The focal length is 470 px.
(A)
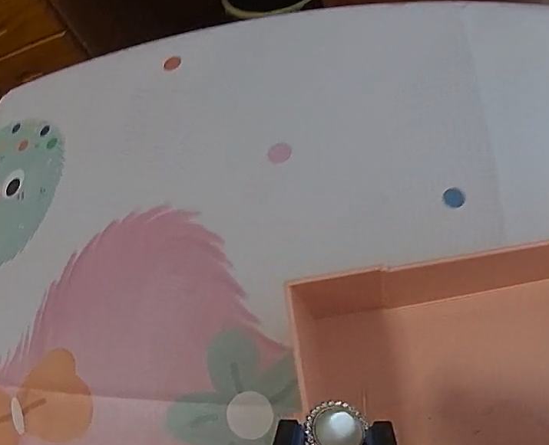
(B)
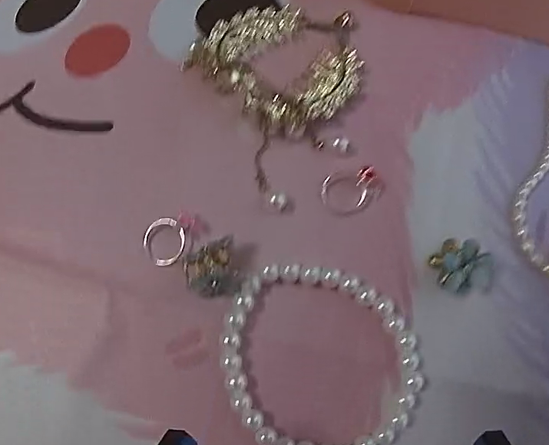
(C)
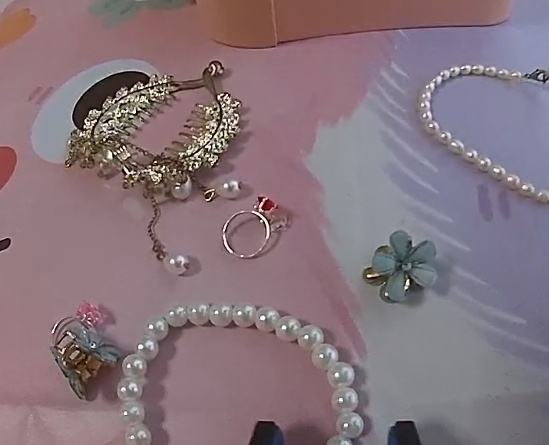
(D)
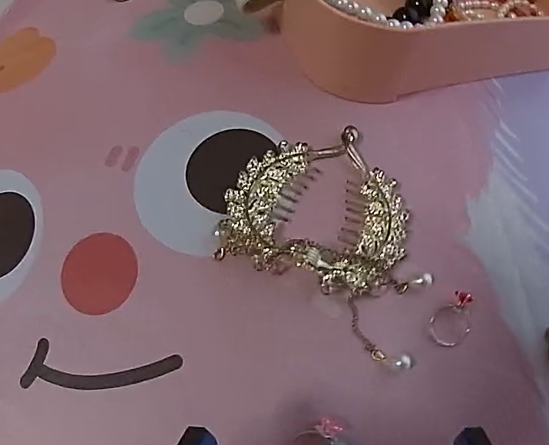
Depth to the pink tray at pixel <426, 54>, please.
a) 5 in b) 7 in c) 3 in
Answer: b)
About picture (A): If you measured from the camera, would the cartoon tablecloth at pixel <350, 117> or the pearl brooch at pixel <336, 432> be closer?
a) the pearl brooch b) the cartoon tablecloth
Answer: a)
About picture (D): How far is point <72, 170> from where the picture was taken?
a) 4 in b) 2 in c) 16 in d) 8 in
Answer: d)
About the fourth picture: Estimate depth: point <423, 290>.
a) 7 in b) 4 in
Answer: a)
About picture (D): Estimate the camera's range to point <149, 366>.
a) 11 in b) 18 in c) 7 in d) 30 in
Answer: c)
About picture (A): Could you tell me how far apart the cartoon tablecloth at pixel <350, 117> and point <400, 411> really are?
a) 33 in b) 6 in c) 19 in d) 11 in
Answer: b)
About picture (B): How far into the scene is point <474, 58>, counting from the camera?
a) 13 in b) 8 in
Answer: b)
